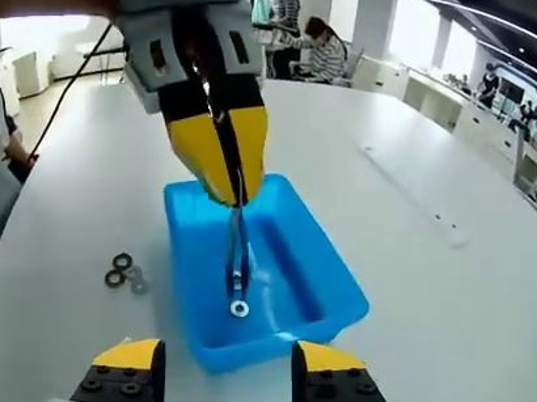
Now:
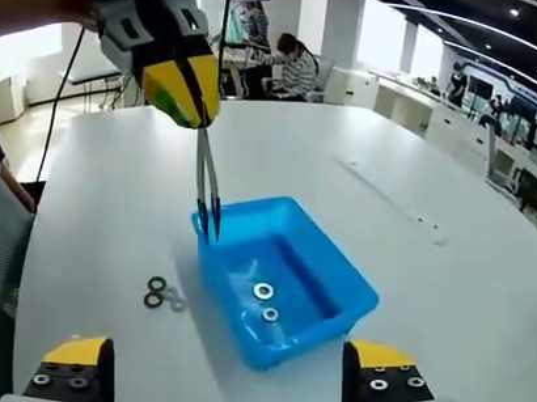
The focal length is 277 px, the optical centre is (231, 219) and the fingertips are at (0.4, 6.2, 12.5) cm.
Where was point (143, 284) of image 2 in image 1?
[108, 260]
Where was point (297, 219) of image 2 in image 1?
[290, 202]
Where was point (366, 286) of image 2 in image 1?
[357, 290]
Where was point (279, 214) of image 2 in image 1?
[270, 194]
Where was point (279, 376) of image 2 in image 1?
[238, 383]
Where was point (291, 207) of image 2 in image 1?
[283, 188]
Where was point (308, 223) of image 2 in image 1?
[301, 208]
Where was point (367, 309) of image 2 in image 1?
[355, 317]
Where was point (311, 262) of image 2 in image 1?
[300, 254]
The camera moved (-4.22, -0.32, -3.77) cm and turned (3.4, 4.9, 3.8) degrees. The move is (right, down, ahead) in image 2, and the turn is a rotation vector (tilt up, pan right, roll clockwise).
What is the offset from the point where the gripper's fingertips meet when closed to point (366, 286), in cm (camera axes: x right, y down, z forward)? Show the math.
Match in image 1: (357, 290)
Lens distortion: too large to triangulate
Estimated depth ≈ 22.1 cm
Right of the camera ≈ 11.9 cm
Down from the camera ≈ 6.0 cm
From the fingertips = (right, down, depth) - fingertips = (11.9, 6.0, 22.1) - (0.4, 6.2, 12.5) = (11.5, -0.2, 9.6) cm
Between the fingers? no
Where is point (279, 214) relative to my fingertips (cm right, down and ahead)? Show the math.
Match in image 1: (270, 194)
Lens distortion: small
Without the rotation = (270, 194) rotated by (-3.4, -4.9, -3.8) degrees = (245, 209)
Disparity in x = 245 - 279 = -34 px
Pixels from centre = 245 - 231 = 14 px
Depth = (focal length * move right - pixels from centre * move ahead) / disparity = (277 * (-4.22) - 14 * (-3.77)) / (-34) = (-1168.94 - (-52.78)) / (-34) = -1116.16 / (-34) = 32.8 cm
Right of the camera = (x - centre x) * depth / focal length = (279 - 231) * 32.8 / 277 = 5.7 cm
Down from the camera = (y - centre y) * depth / focal length = (214 - 219) * 32.8 / 277 = -0.6 cm
From the fingertips = (right, down, depth) - fingertips = (5.7, -0.6, 32.8) - (0.4, 6.2, 12.5) = (5.3, -6.8, 20.3) cm
Between the fingers? no
